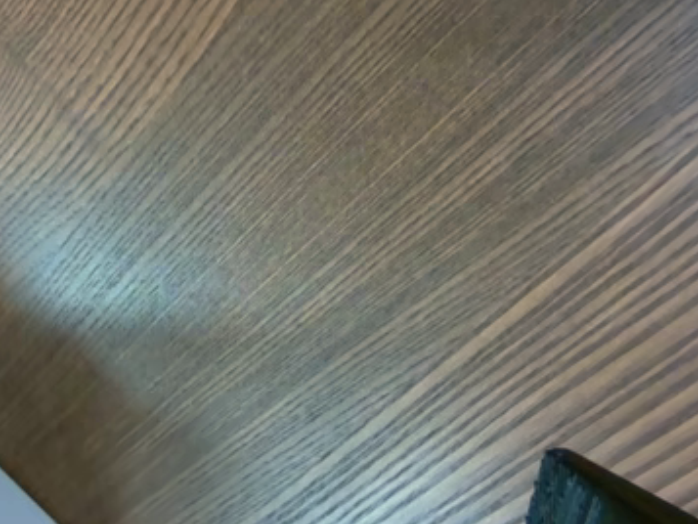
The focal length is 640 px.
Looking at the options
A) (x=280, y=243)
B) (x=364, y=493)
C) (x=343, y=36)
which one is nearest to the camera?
(x=343, y=36)

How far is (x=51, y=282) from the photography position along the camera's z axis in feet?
0.700

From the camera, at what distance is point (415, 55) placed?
7.17 inches

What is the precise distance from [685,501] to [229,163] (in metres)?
0.175

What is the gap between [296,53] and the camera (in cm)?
18.4

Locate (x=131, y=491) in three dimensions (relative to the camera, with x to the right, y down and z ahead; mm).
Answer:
(-84, 89, 238)

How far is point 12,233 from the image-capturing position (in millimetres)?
209

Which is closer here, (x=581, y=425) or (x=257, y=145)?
(x=257, y=145)

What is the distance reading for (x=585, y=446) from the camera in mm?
215

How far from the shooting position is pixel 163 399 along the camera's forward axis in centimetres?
22.4

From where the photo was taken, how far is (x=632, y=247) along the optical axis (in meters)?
0.195

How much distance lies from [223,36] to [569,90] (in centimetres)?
9.8

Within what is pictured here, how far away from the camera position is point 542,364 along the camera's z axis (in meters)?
0.208

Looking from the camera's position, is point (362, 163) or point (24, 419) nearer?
point (362, 163)

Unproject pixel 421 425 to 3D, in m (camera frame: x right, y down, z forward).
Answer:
(0.022, 0.053, 0.218)

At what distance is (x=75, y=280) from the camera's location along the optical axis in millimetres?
212

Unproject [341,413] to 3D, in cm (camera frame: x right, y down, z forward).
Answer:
(-0.4, 5.1, 21.9)

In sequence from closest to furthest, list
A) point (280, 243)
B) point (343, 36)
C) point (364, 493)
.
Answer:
point (343, 36), point (280, 243), point (364, 493)

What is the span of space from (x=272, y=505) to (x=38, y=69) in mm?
174

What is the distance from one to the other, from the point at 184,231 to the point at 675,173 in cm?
14.2

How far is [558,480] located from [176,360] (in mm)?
152

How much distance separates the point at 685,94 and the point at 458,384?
103 millimetres

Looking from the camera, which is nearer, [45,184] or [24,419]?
[45,184]
